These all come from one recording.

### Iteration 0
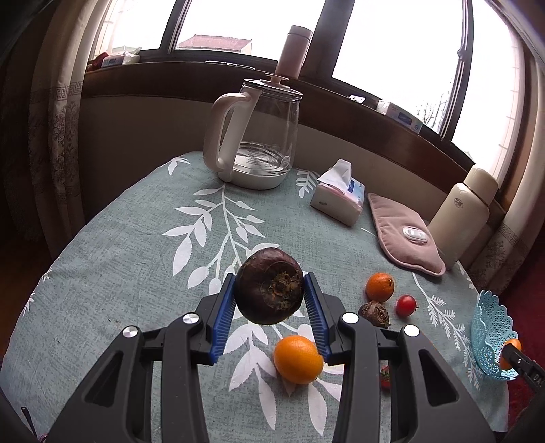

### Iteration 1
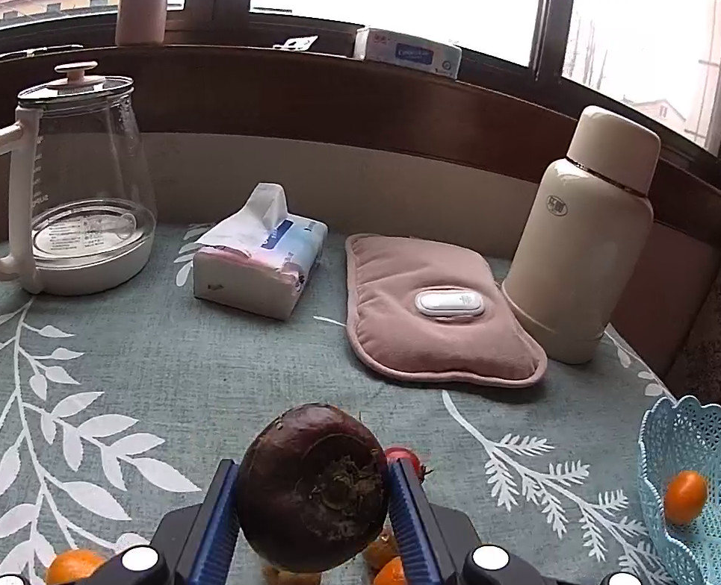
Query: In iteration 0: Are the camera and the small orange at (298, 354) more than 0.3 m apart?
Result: No.

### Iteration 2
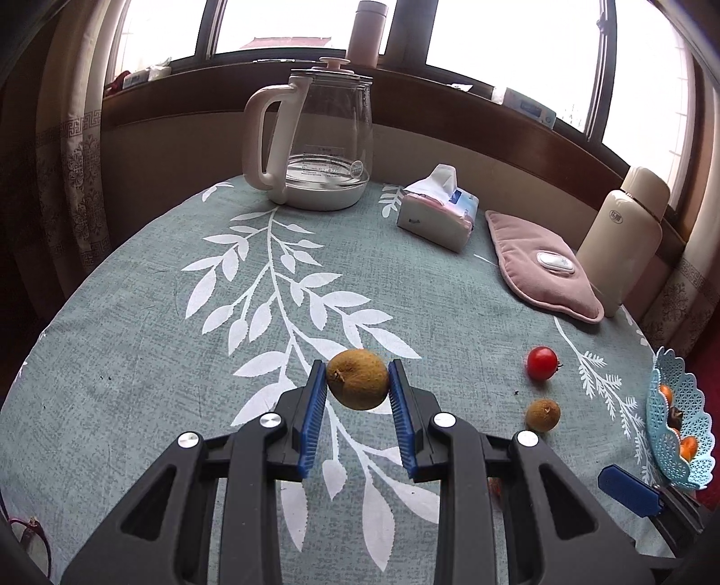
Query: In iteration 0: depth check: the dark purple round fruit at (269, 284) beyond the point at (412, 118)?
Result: No.
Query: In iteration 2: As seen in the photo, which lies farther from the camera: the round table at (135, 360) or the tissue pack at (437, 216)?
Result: tissue pack
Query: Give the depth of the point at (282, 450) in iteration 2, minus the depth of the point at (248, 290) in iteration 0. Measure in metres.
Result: -0.032
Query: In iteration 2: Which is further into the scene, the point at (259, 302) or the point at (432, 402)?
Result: point at (259, 302)
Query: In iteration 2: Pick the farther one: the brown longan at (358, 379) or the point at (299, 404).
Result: brown longan at (358, 379)
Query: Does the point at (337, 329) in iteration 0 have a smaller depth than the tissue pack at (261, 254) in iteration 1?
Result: Yes.
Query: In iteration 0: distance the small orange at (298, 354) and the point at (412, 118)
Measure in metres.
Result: 0.628
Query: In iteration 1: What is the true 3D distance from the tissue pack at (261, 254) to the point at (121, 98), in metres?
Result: 0.190
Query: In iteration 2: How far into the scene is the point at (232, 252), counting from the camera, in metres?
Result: 0.239
